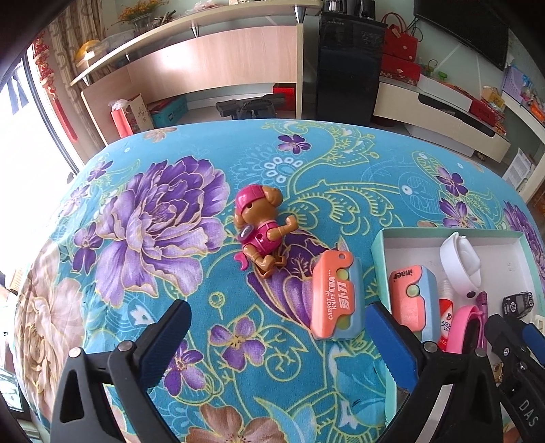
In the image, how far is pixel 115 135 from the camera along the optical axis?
0.932 metres

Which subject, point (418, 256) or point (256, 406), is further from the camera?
point (418, 256)

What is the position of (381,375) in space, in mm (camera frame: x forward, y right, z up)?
(122, 81, -104)

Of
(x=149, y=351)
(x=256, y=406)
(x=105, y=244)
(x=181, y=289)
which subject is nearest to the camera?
(x=149, y=351)

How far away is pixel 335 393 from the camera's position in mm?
119

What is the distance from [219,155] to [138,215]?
0.432ft

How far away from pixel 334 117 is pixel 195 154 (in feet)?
3.445

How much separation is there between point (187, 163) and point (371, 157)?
0.809 ft

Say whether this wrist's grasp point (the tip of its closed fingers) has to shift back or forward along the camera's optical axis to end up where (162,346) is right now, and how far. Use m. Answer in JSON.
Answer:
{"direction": "back", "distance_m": 0.057}

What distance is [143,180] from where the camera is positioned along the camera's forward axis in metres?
0.246

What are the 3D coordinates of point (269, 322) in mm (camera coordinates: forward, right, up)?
(152, -5, -63)

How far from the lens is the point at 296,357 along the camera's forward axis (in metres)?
0.137

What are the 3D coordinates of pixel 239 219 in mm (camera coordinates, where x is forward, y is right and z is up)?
(180, -32, 18)

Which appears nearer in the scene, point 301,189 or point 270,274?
point 270,274

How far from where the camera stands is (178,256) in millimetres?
183

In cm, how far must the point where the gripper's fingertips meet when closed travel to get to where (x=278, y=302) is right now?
3.4

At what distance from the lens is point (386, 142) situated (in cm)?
26.1

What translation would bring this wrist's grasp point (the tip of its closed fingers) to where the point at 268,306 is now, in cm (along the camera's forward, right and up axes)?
(2.9, -0.6, -1.7)

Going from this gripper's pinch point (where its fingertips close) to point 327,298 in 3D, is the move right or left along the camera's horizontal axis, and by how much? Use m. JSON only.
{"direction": "right", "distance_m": 0.037}

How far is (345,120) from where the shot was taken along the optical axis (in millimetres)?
1019

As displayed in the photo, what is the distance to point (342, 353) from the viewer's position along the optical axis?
0.448ft

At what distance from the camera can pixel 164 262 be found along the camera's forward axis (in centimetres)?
18.0

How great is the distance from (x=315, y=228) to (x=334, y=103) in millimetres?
1091

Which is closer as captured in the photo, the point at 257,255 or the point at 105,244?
the point at 257,255

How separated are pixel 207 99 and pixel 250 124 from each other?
141.2 centimetres

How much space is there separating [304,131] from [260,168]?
0.327ft

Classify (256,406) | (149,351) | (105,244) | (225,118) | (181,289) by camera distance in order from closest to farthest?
(149,351)
(256,406)
(181,289)
(105,244)
(225,118)
